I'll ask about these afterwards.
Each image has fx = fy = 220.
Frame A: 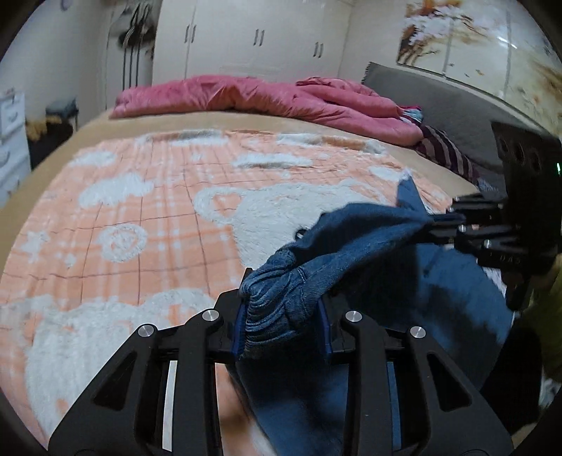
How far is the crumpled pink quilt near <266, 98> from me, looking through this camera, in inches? 33in.
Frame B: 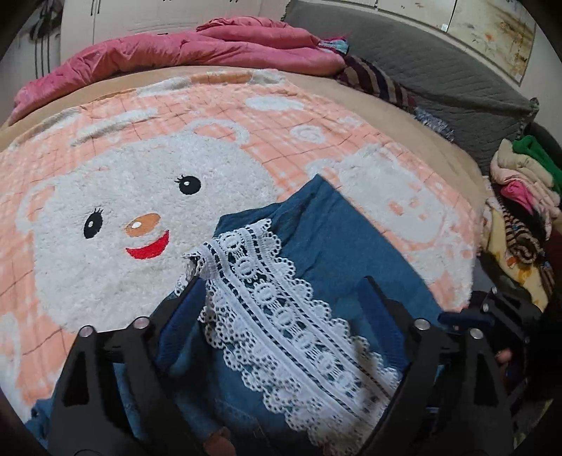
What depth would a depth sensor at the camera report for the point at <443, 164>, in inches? 18in.
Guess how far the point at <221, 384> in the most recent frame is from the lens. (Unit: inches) 4in.
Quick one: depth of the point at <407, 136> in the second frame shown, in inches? 21in.
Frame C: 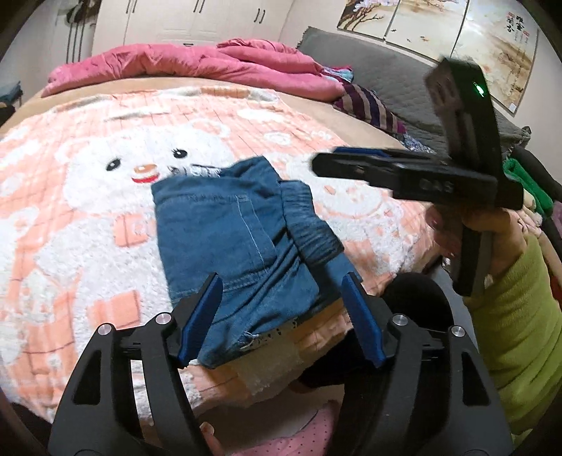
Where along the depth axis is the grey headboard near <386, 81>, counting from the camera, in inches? 45in.
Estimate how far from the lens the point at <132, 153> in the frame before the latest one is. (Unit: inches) 9in.
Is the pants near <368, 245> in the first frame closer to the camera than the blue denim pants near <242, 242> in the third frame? Yes.
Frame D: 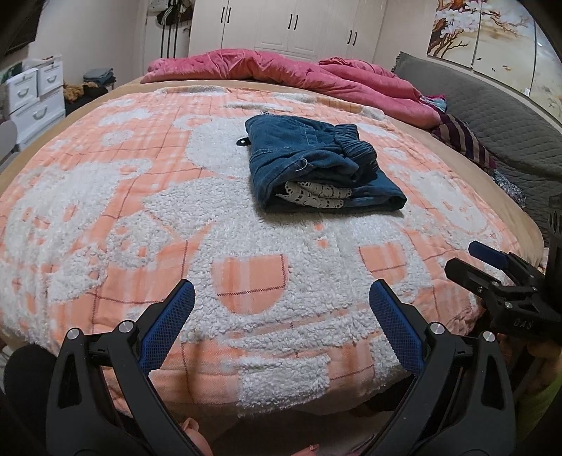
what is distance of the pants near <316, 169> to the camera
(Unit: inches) 8in.
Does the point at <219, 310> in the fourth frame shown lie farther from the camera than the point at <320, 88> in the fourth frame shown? No.
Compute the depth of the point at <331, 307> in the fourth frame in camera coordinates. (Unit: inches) 6in.
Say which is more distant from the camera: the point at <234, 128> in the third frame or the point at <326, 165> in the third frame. The point at <234, 128> in the third frame.
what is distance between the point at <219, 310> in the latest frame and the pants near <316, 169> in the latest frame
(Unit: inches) 6in.
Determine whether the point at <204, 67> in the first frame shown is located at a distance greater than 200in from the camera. No.
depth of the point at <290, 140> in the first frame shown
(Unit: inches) 23in.
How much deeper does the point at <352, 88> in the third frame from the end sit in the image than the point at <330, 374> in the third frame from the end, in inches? 29in.
